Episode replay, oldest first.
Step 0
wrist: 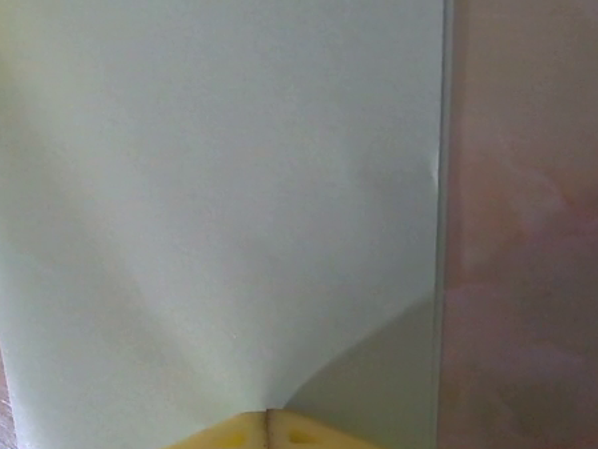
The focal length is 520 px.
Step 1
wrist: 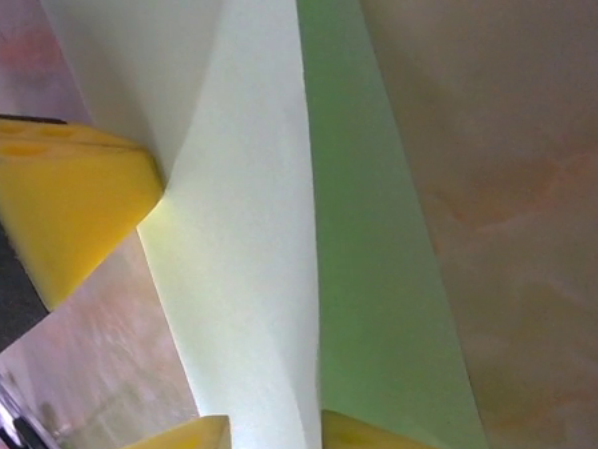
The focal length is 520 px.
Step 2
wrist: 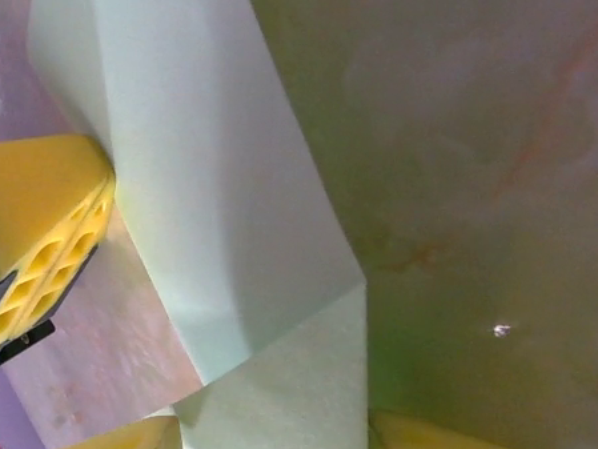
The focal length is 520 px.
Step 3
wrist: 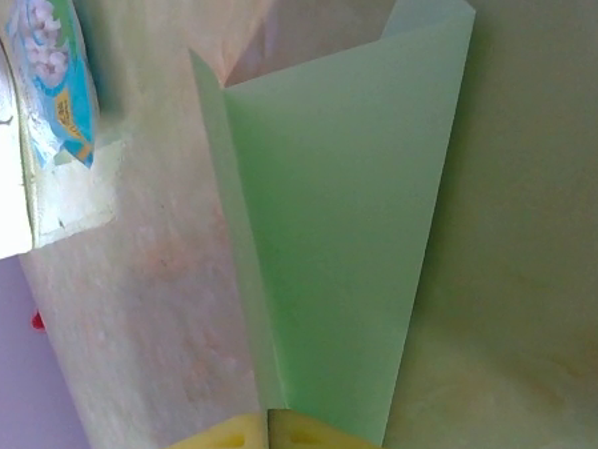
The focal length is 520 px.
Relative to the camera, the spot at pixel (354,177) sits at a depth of 107 mm.
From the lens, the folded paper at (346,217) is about 111 mm away.
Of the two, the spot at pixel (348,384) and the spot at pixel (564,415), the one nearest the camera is the spot at pixel (564,415).
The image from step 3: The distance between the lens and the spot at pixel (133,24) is 181 mm.
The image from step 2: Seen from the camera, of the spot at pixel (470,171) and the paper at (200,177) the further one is the paper at (200,177).
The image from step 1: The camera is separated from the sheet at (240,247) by 118 mm.
